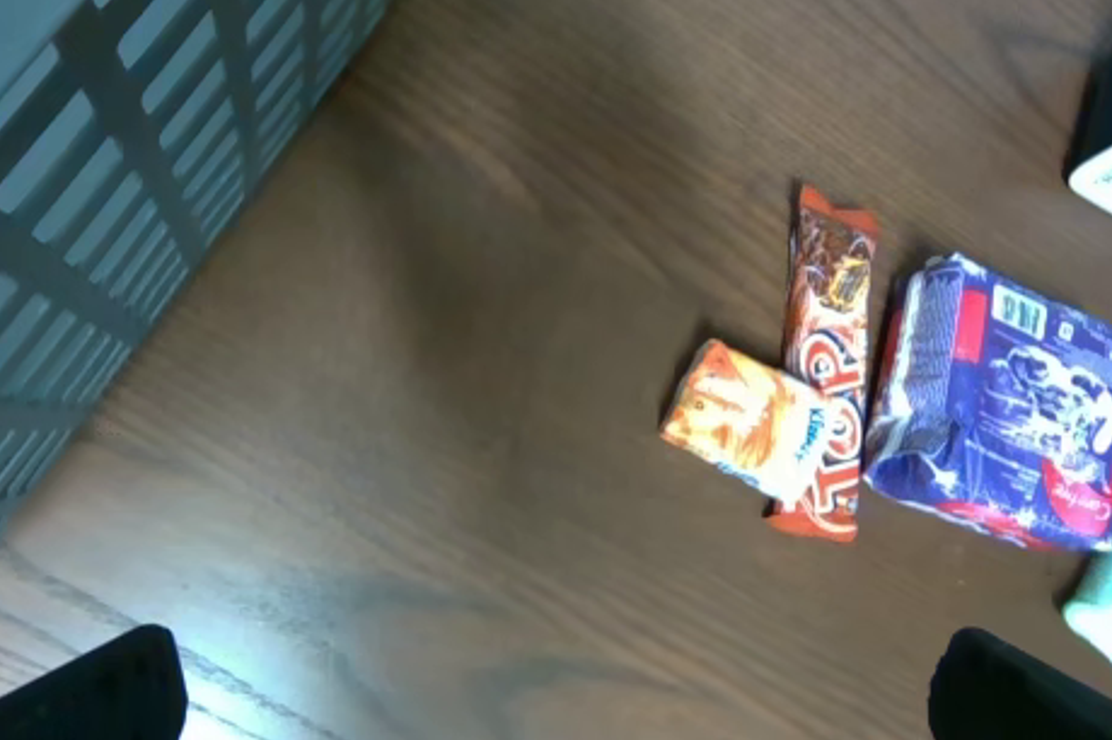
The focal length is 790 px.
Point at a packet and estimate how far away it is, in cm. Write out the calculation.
Position in the image: (830, 230)
Edge pixels: (785, 359), (867, 366)
Span in the image = √((867 - 785)² + (366 - 359)²) = 82 px
Real span ≈ 4.2 cm
Distance = focal length · real span / span in the image = 790 · 4.2 / 82 = 40.5 cm
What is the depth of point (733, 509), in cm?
40.1
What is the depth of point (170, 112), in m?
0.195
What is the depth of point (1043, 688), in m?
0.075
